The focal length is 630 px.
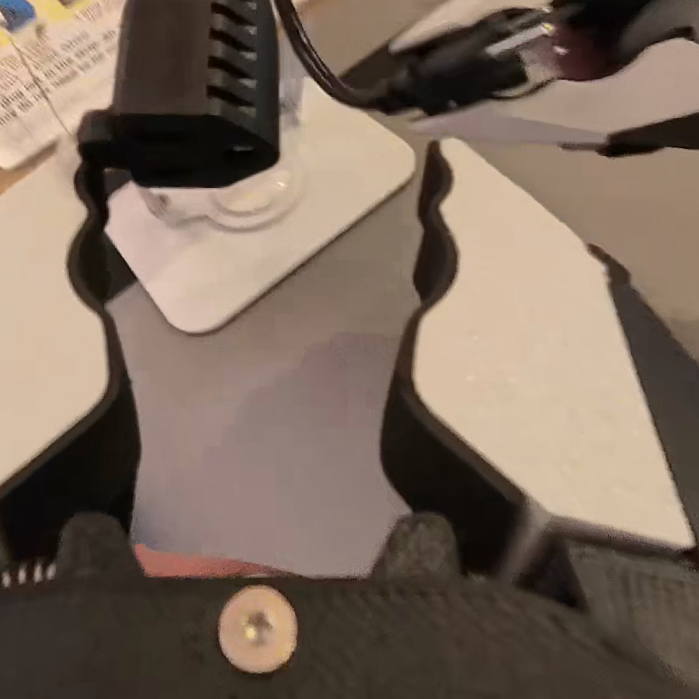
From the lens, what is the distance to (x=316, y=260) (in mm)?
450

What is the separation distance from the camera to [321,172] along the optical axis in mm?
476

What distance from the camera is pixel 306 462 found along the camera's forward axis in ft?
1.30

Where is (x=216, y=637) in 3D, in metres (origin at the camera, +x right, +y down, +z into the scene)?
(-0.011, 0.021, 0.055)

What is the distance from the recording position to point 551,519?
0.227 ft

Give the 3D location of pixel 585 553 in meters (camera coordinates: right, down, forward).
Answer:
(0.021, 0.017, 0.068)

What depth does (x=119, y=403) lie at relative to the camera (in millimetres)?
73

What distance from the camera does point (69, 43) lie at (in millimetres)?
286

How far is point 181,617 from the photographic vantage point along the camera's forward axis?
0.06 metres

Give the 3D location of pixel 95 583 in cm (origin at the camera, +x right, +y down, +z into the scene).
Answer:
(-2.2, 1.9, 5.6)

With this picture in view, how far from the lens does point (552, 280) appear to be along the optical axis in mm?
93

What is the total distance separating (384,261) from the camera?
442 millimetres
